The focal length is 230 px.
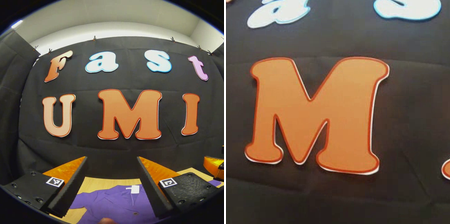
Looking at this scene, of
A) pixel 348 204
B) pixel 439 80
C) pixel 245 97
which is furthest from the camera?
pixel 245 97

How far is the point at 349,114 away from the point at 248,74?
314mm

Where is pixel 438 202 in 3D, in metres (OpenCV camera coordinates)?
(0.252, 0.255, 0.480)

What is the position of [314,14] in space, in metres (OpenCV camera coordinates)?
(-0.078, -0.315, 0.571)

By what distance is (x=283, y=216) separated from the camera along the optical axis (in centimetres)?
57.0

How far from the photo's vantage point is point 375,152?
0.503 metres

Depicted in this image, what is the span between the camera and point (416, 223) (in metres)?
0.494

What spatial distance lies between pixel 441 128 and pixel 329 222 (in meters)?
0.407

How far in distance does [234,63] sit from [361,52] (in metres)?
0.365

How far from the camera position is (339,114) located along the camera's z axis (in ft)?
1.691

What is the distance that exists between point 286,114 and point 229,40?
0.375 m

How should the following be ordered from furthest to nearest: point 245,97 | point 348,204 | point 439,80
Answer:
point 245,97
point 348,204
point 439,80

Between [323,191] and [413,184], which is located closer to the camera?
[413,184]

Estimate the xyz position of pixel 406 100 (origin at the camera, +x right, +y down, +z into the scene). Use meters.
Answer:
(0.153, -0.033, 0.491)

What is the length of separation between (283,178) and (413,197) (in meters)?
0.345

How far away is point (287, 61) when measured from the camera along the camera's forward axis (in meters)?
0.554

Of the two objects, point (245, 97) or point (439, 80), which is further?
point (245, 97)

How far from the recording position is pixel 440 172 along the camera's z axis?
476 mm

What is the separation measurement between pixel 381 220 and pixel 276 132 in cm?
38.0

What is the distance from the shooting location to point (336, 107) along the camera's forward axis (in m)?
0.517

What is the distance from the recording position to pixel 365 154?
50.5 centimetres

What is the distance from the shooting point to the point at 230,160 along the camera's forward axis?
0.597 meters
